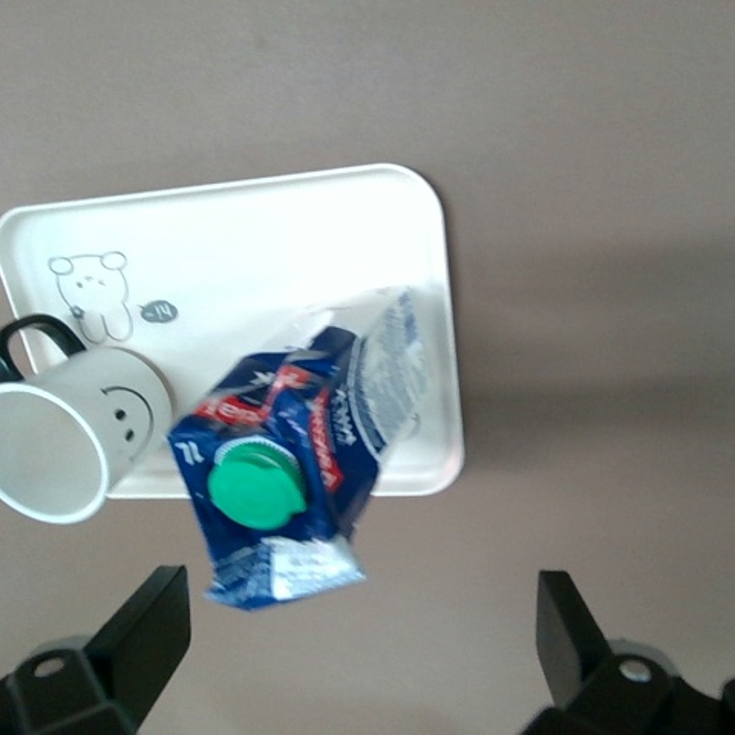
[request] If the picture were gradually cropped from its right side, which of the black handle or the green cap @ (256,481) would survive longer?
[reply] the black handle
[request] Seen from the camera, does reaching the black handle from its right put the hand between the green cap @ (256,481) and the black handle?
[reply] yes
[request] A curtain is lowered over the photo from its top edge. Which of the green cap @ (256,481) or the black handle gets covered first?
[reply] the black handle
[request] Swiping the cup toward the gripper: left or right, from the camera's view?
[reply] right
[request] If a horizontal line sweeps down the photo from its top edge, which would it touch first, the black handle or the green cap @ (256,481)?
[reply] the black handle
[request] Would the green cap @ (256,481) lead if the green cap @ (256,481) and the black handle got reeled in toward the camera together?
[reply] yes
